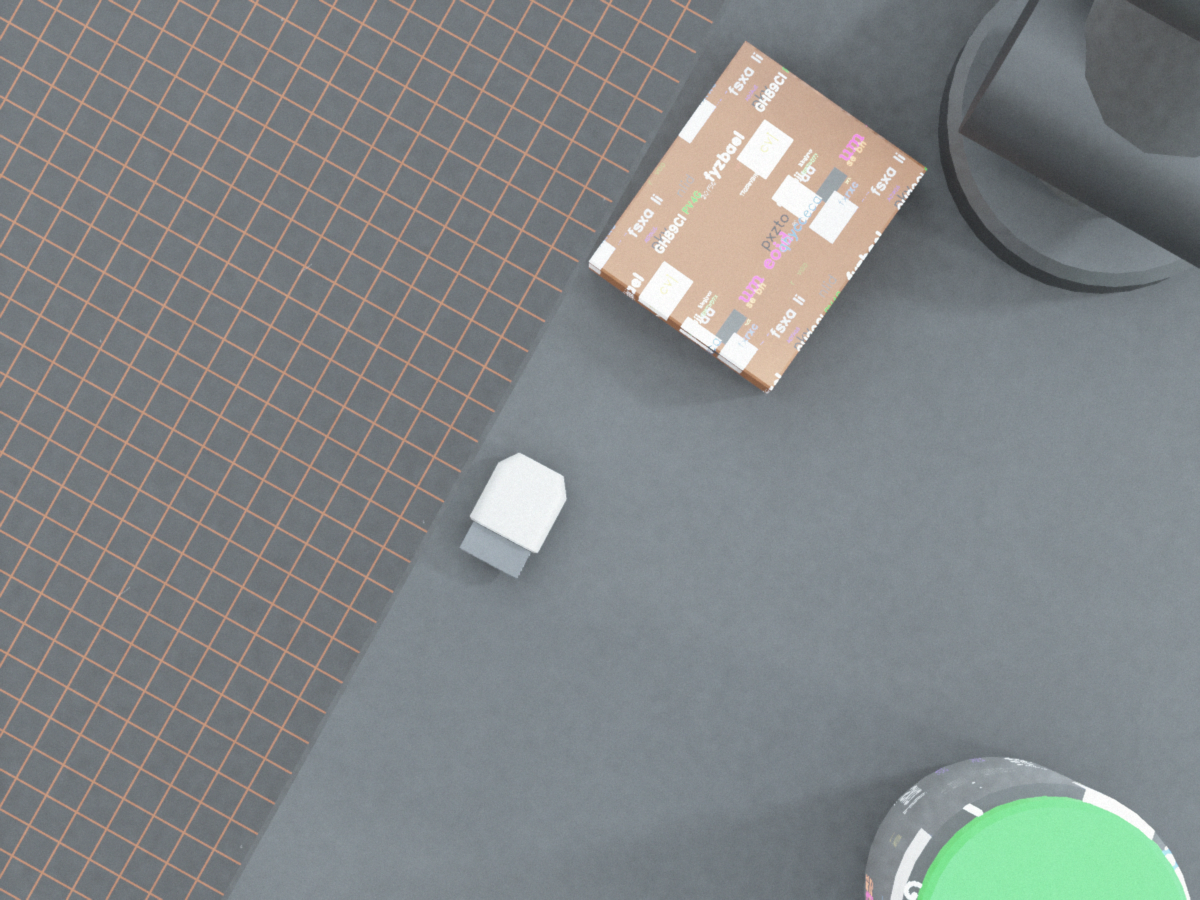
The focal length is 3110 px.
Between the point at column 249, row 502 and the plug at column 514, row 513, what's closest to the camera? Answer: the plug at column 514, row 513
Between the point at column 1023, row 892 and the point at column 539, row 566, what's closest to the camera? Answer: the point at column 1023, row 892
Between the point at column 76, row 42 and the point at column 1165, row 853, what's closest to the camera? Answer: the point at column 1165, row 853
